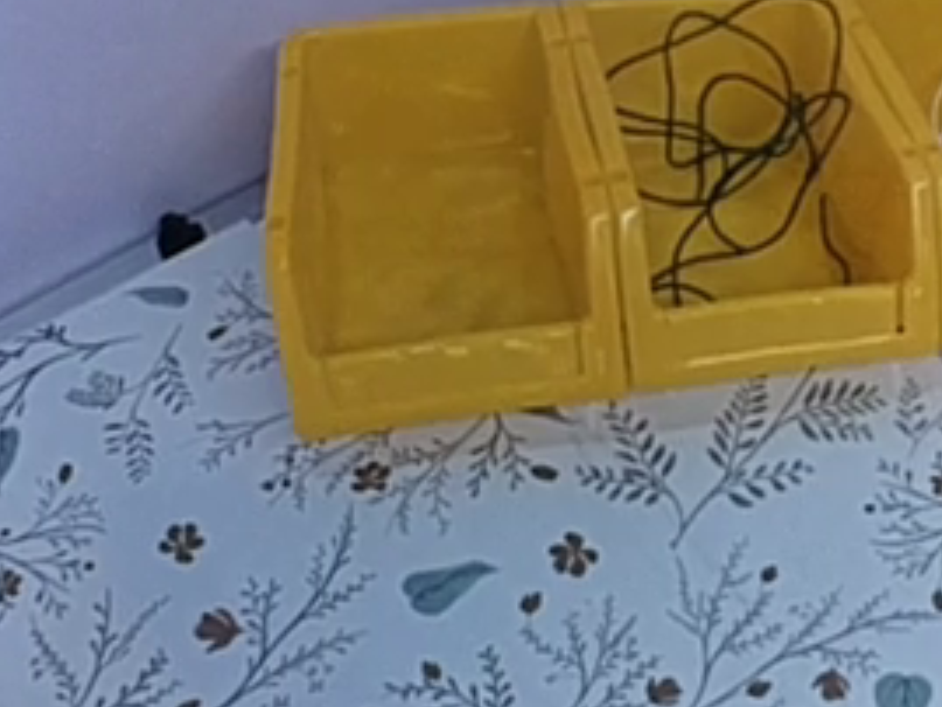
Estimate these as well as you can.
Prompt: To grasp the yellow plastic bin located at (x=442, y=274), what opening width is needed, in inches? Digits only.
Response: 4.7

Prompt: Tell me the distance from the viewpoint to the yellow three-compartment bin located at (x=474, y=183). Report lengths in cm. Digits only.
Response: 52.9

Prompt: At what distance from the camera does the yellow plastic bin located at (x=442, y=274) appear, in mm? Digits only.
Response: 494

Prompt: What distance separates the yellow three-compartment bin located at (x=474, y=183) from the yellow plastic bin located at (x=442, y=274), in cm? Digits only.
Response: 5.6

